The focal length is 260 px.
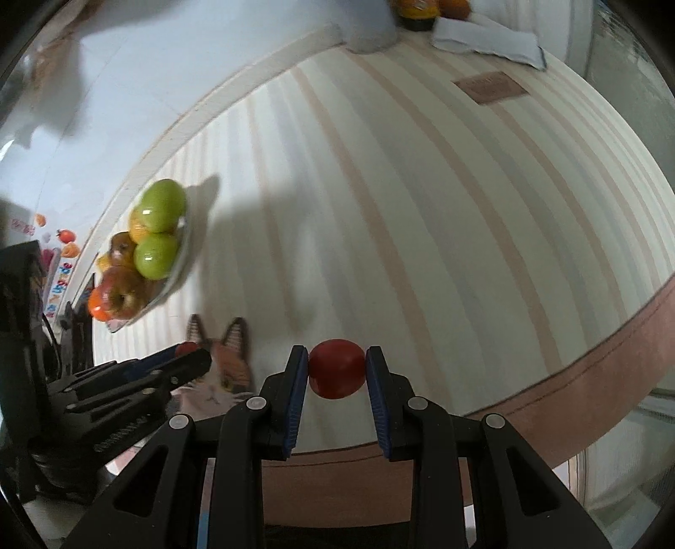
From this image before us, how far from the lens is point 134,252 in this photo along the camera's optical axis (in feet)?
0.827

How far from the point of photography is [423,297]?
0.166 meters

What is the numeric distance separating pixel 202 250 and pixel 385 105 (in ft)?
0.809

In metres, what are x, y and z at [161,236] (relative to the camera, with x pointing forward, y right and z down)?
(0.218, -0.177, -0.051)

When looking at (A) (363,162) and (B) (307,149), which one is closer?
(A) (363,162)

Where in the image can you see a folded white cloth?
[484,36]

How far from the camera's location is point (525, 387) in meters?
0.127

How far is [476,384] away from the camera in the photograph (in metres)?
0.141

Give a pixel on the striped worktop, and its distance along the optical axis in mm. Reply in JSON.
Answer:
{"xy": [422, 210], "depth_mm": 178}

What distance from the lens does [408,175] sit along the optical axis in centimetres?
18.8

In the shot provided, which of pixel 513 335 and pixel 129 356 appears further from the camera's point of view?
pixel 129 356

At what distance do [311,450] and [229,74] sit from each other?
1.585 feet

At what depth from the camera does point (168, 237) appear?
0.221 meters

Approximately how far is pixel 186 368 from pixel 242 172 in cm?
22.3

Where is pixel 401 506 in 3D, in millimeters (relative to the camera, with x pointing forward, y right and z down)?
(136, 48, 161)

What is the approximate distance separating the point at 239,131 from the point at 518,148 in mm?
327

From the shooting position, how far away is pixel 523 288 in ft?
0.462

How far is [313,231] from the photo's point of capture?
8.23 inches
